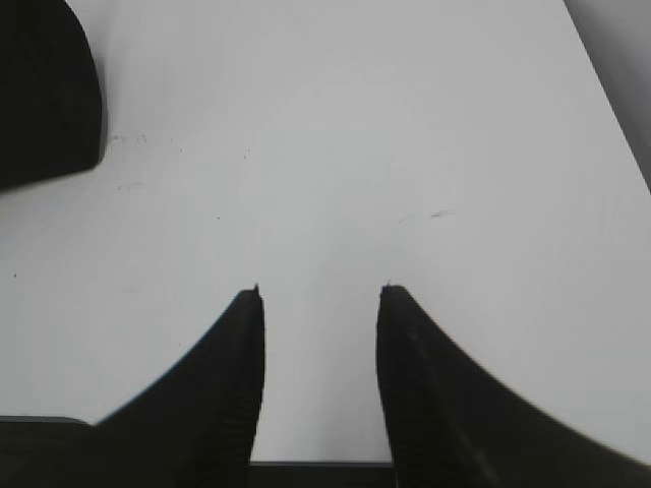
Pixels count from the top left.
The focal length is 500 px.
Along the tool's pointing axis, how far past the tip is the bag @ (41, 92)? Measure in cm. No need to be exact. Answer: 27cm
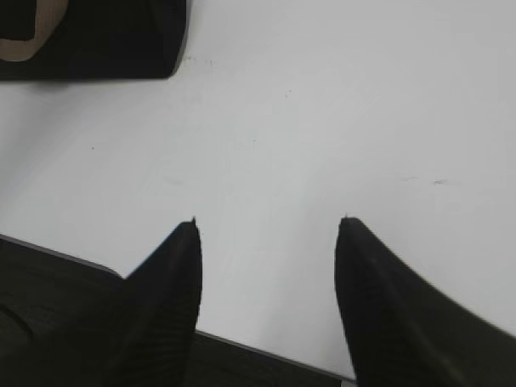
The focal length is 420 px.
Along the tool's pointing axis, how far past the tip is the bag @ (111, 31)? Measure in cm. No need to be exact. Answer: 31cm
